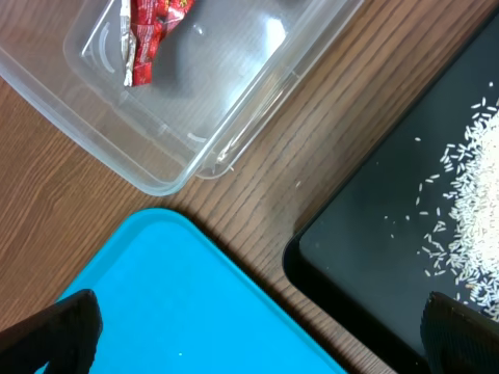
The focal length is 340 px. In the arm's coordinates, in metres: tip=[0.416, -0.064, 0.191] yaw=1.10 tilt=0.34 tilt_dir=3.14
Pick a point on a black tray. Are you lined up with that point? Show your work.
Black tray: at (352, 266)
Going straight down, the gripper lands at: (296, 197)
Offset right in the picture ≈ 0.049 m
Offset up in the picture ≈ -0.057 m
Picture right, in the arm's axes = (cos(yaw), sin(yaw)) = (cos(1.10), sin(1.10)) = (0.454, 0.891)
Picture up, in the arm's axes = (-sin(yaw), cos(yaw)) = (-0.891, 0.454)
Move = offset right × picture right + offset up × picture up = 0.049 × (0.454, 0.891) + (-0.057) × (-0.891, 0.454) = (0.073, 0.018) m
Goal = tip + move = (0.416, -0.064) + (0.073, 0.018) = (0.489, -0.046) m
Length of the move = √(0.073² + 0.018²) = 0.075 m
Lined up (within 0.02 m)? 0.075 ≥ 0.02, so no
